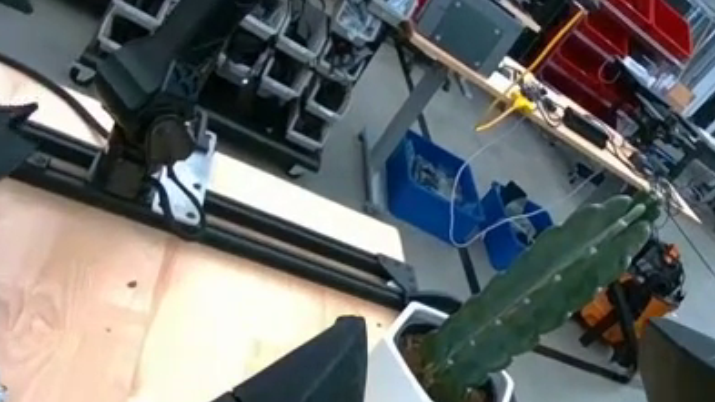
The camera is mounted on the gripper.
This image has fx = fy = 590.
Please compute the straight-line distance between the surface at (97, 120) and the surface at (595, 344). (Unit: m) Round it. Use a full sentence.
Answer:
A straight line from the surface at (97, 120) to the surface at (595, 344) would be 2.7 metres long.
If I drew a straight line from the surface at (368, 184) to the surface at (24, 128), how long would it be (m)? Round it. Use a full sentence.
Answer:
The surface at (368, 184) and the surface at (24, 128) are 2.2 metres apart.
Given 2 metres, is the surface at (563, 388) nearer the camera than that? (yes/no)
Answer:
no
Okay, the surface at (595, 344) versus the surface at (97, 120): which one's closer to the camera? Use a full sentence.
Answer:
Between the surface at (595, 344) and the surface at (97, 120), the one closer to the camera is the surface at (97, 120).
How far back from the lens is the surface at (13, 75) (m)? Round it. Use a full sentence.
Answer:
The surface at (13, 75) is at a depth of 0.7 metres.
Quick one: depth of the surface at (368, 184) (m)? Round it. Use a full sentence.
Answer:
From the lens, the surface at (368, 184) is about 2.8 metres away.
